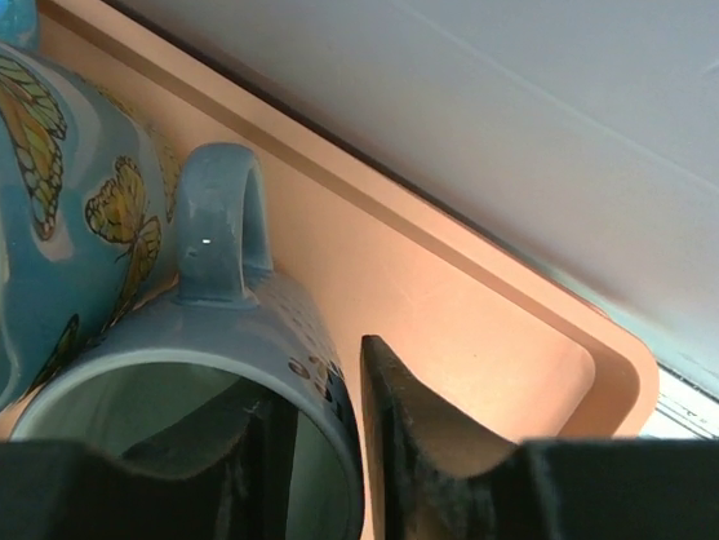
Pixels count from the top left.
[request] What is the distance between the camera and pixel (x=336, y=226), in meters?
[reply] Approx. 0.189 meters.
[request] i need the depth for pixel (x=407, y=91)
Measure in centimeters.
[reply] Approx. 18.3 centimeters.
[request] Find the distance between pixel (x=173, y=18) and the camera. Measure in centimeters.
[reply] Approx. 17.9 centimeters.
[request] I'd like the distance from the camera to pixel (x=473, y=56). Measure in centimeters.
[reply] Approx. 18.3 centimeters.
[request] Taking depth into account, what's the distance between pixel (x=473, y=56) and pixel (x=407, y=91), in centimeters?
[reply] Approx. 2.4 centimeters.
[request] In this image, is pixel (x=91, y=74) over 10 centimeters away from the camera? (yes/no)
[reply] Yes.
